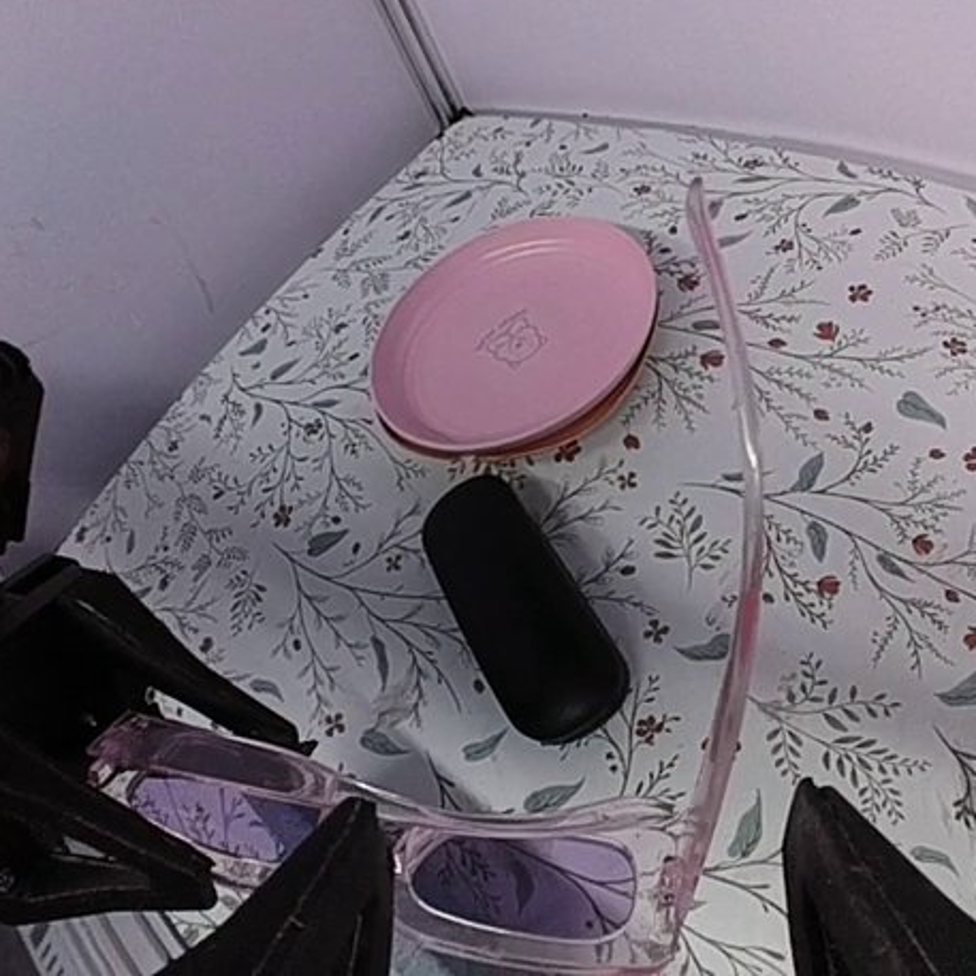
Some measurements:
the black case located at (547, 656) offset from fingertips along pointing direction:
8 in
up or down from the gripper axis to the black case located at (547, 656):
Down
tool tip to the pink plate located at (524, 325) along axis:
16 in
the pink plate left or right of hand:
Left
